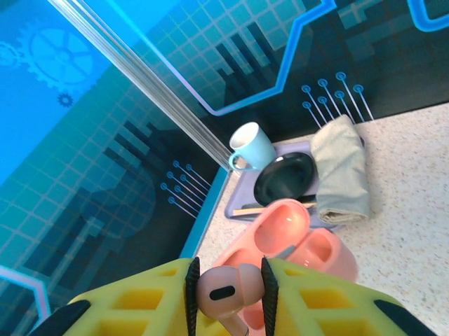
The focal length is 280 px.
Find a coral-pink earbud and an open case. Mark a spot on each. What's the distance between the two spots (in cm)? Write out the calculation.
Coral-pink earbud: pixel (226, 290), depth ≈ 8.1 cm
Open case: pixel (295, 241), depth ≈ 13.0 cm
Difference across the image ≈ 3.3 cm
Depth difference = 13.0 − 8.1 = 4.9 cm
Straight-line distance = √(difference across the image² + depth difference²) = √(3.3² + 4.9²) = 5.9 cm
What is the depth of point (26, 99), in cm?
52.9
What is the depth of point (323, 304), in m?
0.071
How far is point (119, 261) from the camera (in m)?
0.613
